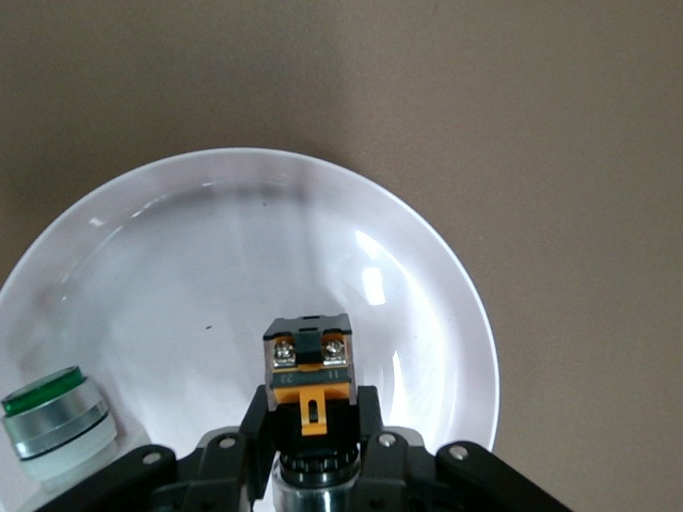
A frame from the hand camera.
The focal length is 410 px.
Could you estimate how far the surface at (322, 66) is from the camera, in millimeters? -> Around 156 mm
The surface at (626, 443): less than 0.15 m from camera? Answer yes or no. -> No
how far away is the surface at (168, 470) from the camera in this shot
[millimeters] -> Around 107 mm
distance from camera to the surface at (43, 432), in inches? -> Around 5.0 in
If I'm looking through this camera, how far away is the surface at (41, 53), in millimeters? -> Around 146 mm
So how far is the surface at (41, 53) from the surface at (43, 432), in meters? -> Around 0.129 m
